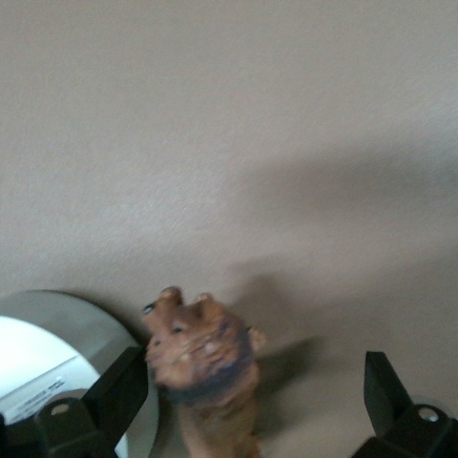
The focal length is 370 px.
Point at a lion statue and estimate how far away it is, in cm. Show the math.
Location: (203, 373)
Endpoints: (153, 372), (259, 372)
Size in pixels = 259 - 153 = 106 px
Actual size ≈ 3.7 cm
Depth = focal length * actual size / size in pixels = 370 * 3.7 / 106 = 12.9 cm
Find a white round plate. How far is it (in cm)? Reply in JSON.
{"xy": [28, 357], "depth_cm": 15.2}
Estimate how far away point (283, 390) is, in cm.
18.4
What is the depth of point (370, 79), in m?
0.170
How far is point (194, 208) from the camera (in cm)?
17.7
